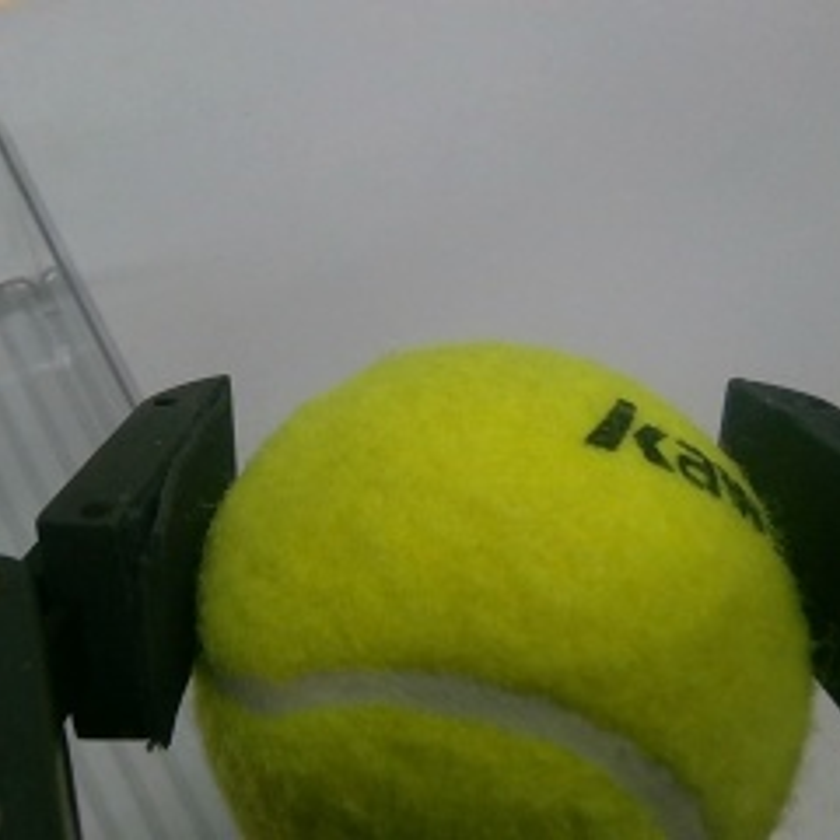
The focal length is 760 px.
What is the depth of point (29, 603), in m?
0.07
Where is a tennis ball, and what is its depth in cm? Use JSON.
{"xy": [505, 663], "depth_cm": 5.8}
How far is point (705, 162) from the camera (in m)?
0.34
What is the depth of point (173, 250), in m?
0.27
